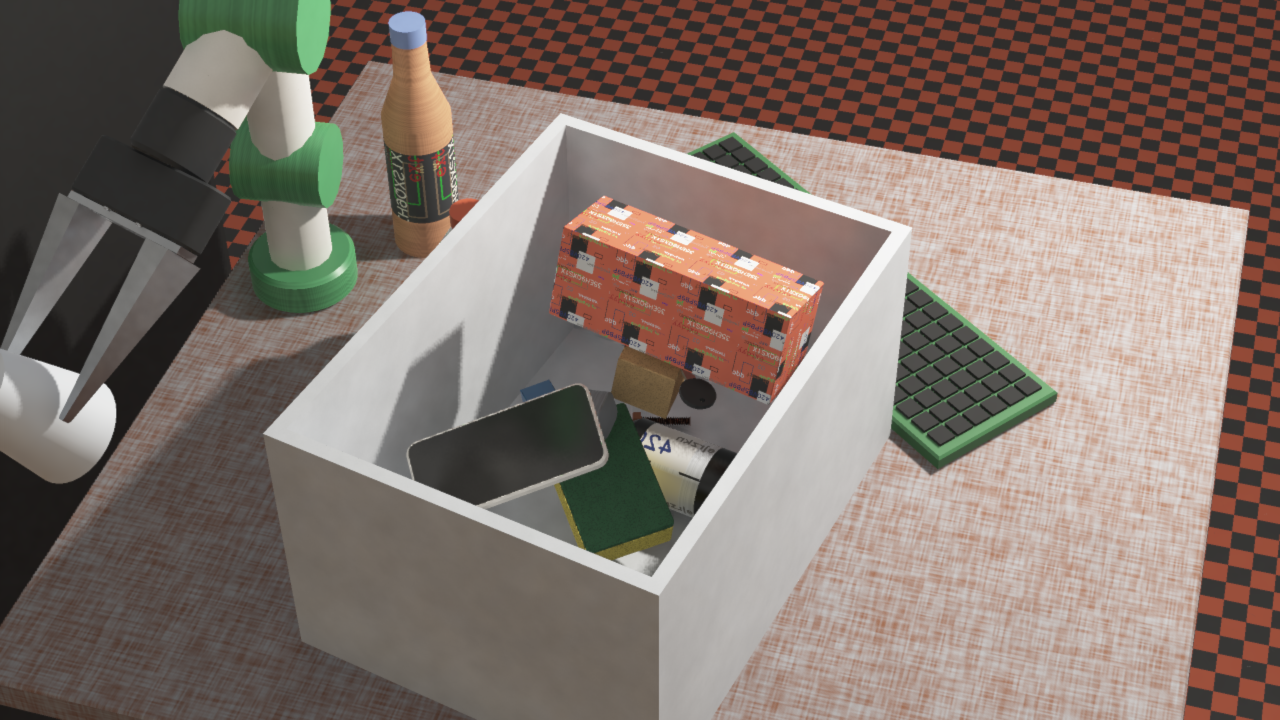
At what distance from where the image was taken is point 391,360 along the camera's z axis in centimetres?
152.4

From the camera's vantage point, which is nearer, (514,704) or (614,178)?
(514,704)

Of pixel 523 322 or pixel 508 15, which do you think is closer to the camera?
pixel 523 322

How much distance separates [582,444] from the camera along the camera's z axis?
1.514 meters

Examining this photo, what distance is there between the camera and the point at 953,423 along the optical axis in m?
1.703

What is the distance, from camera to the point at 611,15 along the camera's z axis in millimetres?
3551

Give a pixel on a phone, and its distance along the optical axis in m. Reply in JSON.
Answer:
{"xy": [513, 449], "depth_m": 1.525}

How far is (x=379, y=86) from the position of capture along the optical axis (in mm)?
2067

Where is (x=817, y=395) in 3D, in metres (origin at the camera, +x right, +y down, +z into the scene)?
(0.125, 0.025, 1.485)

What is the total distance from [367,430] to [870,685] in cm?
40.8

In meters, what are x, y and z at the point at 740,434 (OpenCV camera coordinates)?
(0.082, 0.060, 1.715)

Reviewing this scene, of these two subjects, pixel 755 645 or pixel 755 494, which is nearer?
pixel 755 494

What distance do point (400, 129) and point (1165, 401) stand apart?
2.220 ft

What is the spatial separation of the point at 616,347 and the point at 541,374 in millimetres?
70

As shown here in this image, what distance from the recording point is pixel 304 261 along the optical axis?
5.939ft

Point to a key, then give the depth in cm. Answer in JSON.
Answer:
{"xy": [696, 391], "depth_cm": 153.0}

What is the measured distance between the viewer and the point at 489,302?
1.641 metres

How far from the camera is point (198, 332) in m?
1.813

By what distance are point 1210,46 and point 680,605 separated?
2399mm
